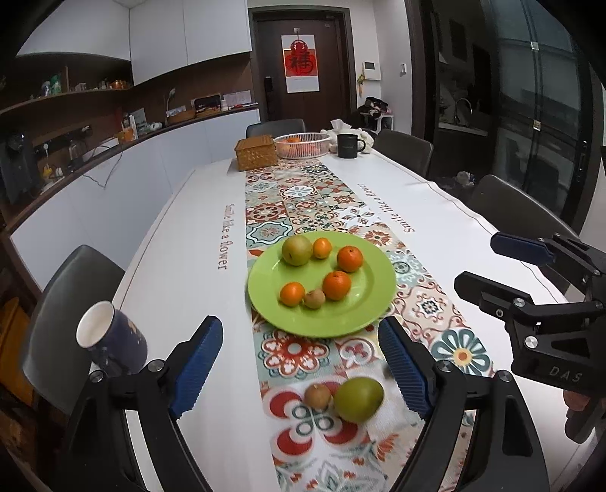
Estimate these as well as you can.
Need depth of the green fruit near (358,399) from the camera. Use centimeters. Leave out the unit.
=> 17.3
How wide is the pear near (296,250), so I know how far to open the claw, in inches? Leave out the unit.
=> 1.9
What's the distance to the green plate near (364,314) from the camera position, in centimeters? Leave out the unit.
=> 28.0
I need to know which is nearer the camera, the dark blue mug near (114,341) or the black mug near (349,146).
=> dark blue mug
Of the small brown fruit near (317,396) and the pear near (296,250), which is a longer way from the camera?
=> pear
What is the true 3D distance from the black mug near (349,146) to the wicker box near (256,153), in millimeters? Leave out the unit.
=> 367
